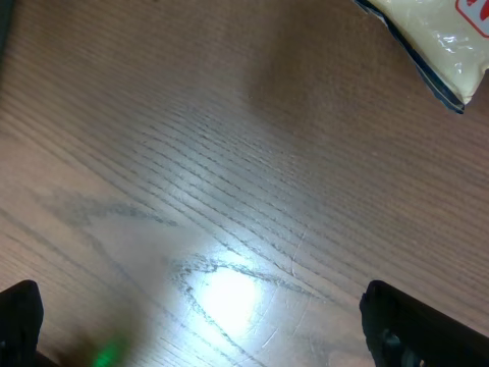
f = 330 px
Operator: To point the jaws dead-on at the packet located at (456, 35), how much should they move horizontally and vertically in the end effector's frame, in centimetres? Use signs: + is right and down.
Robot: [10.5, -6.8]
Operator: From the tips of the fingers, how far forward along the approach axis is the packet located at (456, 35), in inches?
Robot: 2.9
